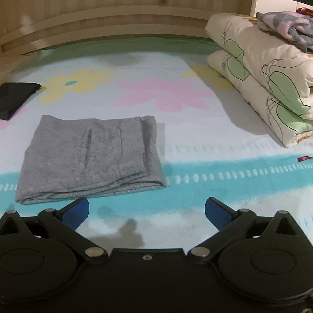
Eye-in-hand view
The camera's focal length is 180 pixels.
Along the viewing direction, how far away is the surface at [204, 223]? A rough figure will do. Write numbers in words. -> Nine inches.
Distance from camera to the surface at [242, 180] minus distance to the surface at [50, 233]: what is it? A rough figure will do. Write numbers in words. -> Nine inches.
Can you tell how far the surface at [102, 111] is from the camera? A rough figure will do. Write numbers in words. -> Seventeen inches.
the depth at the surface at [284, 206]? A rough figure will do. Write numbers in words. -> Ten inches.
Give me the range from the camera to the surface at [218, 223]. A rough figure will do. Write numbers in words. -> Four inches.
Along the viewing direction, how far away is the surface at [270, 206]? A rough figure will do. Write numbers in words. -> Ten inches.
